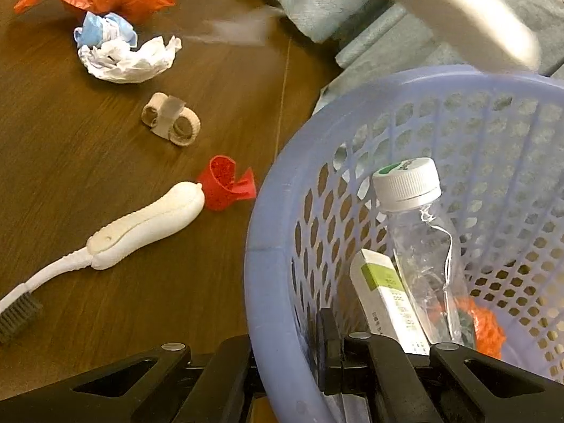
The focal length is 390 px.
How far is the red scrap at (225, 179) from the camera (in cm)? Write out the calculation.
Real size ≈ 4.1 cm
Opposite edges: (219, 155), (233, 204)
Size in the image = √((233 − 219)² + (204 − 155)²) = 51 px
Depth = focal length × real size ÷ size in the image = 390 × 4.1 ÷ 51 = 31.4 cm
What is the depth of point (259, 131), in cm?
42.0
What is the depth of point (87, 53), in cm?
27.2
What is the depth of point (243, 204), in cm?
34.5
